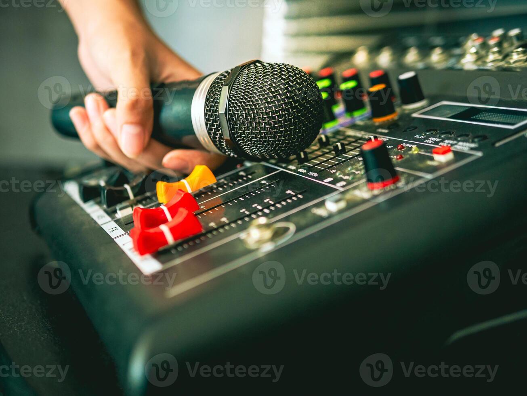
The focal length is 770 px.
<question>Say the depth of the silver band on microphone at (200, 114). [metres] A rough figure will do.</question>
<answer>0.43 m</answer>
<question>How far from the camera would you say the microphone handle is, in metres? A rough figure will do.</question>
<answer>0.47 m</answer>
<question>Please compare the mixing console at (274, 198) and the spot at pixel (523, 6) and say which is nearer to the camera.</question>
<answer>The mixing console at (274, 198)</answer>
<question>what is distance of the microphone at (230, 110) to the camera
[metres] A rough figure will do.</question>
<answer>0.40 m</answer>
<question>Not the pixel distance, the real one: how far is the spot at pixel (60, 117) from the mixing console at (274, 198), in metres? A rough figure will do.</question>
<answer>0.24 m</answer>
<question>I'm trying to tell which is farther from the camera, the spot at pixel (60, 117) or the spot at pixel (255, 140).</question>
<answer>The spot at pixel (60, 117)</answer>
